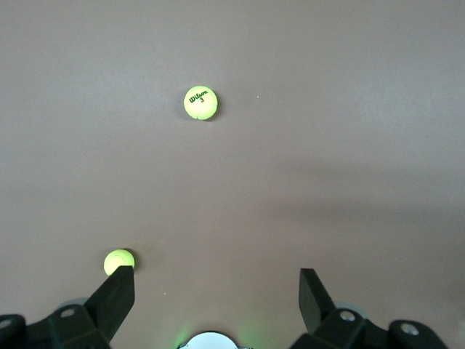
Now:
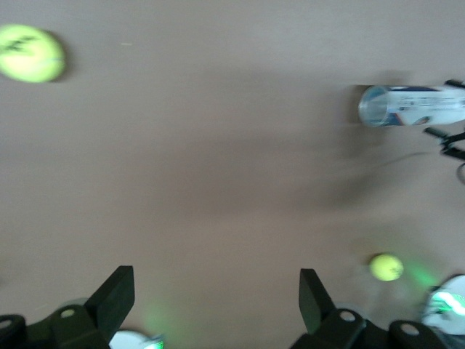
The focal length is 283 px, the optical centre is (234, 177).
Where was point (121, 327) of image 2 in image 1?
[220, 330]
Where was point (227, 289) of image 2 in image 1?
hidden
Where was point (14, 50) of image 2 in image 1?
[197, 100]
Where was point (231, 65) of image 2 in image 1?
[330, 111]
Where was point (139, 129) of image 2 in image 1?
[259, 155]
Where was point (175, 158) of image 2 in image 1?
[282, 180]
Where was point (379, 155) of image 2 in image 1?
out of view
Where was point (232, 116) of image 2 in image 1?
[330, 149]
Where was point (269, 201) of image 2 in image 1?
[360, 227]
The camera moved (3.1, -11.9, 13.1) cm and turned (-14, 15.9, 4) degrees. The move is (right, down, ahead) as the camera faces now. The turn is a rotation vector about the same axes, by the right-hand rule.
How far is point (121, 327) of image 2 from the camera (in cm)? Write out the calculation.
Match in image 1: (220, 330)
Lens distortion: small
Corrected for the turn = (220, 330) rotated by (14, -15.9, -4) degrees = (151, 257)
Shift in y = 257 − 327 = -70 px
Pixels from centre = 257 − 177 = 80 px
Depth = (focal length × move down − pixels from centre × move ahead) ÷ shift = (283 × (-11.9) − 80 × 13.1) ÷ (-70) = (-3367.7 − 1048) ÷ (-70) = -4415.7 ÷ (-70) = 63.1 cm
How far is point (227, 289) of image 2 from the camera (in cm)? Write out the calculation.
Match in image 1: hidden, so can't triangulate
Depth by eye ≈ 66.9 cm
